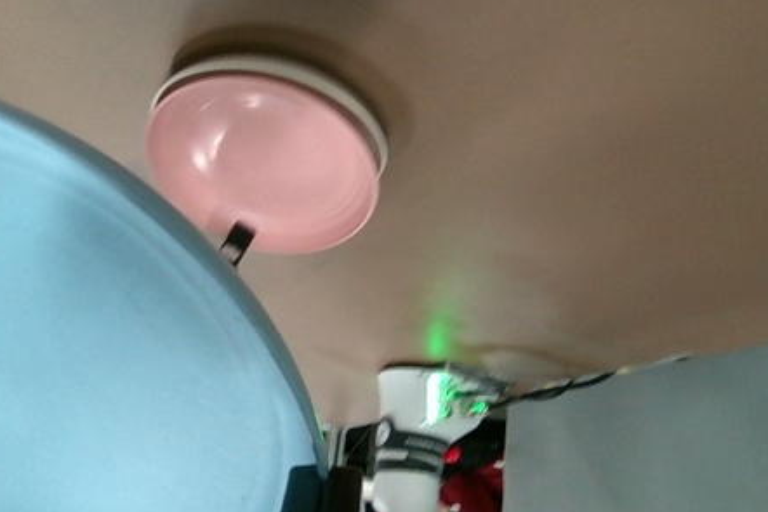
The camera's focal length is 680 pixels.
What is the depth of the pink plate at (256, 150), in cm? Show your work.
True span ≈ 19.1 cm
Opposite edges: (151, 121), (376, 203)
Span in the image = √((376 − 151)² + (203 − 121)²) = 239 px
Depth = focal length × true span ÷ span in the image = 680 × 19.1 ÷ 239 = 54.3 cm
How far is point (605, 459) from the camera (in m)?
0.91
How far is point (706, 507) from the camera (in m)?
0.79
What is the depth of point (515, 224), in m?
0.68
